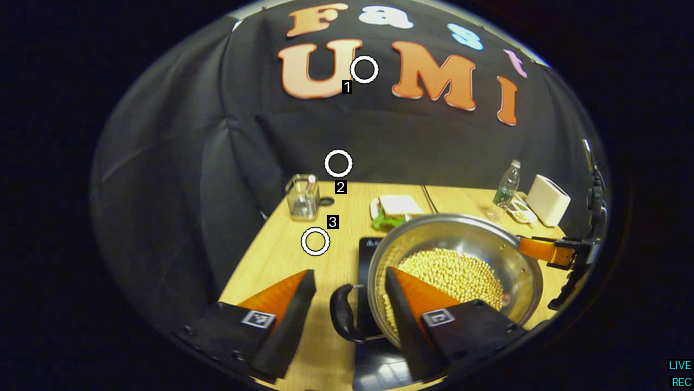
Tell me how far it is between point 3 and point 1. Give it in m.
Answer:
0.660 metres
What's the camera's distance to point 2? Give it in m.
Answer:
0.688 metres
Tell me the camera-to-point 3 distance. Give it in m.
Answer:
0.371 metres
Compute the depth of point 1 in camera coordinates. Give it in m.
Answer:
0.468 metres
